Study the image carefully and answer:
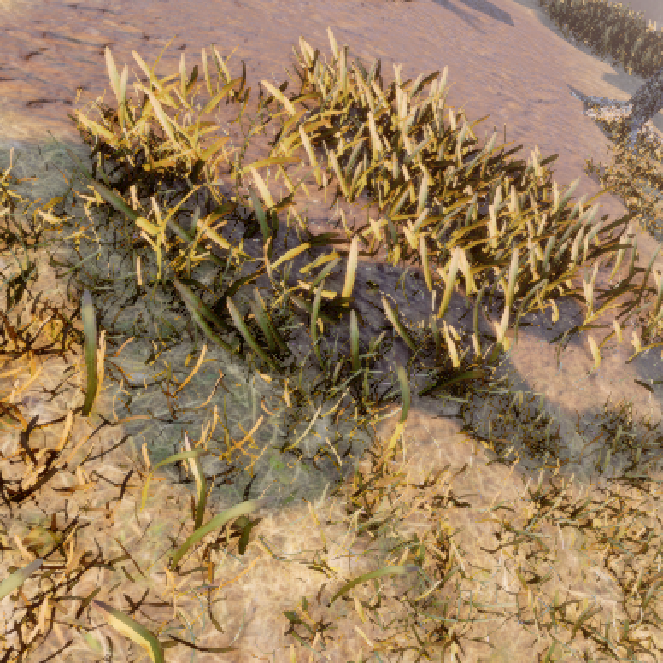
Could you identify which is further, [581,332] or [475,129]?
[475,129]

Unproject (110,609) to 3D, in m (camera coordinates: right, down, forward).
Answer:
(-0.89, 1.14, 2.23)

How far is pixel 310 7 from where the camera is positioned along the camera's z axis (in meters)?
12.0

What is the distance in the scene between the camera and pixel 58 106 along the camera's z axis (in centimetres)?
672

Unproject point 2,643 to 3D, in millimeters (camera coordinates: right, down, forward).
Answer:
(-1556, 1502, 2657)

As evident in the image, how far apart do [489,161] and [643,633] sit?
7.50 m

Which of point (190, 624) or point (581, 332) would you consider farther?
point (581, 332)

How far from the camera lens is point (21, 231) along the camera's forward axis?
4.87m

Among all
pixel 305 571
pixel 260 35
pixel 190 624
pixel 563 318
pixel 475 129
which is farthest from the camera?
pixel 475 129

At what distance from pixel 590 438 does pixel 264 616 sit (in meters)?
3.96

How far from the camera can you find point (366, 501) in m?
3.97

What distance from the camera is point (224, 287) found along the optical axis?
533 cm

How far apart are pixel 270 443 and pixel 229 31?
7.89 metres

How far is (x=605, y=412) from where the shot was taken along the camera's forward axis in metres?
5.59

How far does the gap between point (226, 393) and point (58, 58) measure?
538cm

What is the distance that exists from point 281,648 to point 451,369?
2.87 m

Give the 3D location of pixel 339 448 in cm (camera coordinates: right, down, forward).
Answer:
(8, 96, 438)

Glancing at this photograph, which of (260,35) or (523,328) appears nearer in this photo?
(523,328)

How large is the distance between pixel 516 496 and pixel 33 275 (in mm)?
4351

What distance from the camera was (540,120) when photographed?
12908mm

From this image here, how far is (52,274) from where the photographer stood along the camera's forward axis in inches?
188

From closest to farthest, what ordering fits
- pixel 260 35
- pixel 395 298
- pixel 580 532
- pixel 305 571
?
pixel 305 571 < pixel 580 532 < pixel 395 298 < pixel 260 35

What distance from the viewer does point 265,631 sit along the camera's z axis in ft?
10.4
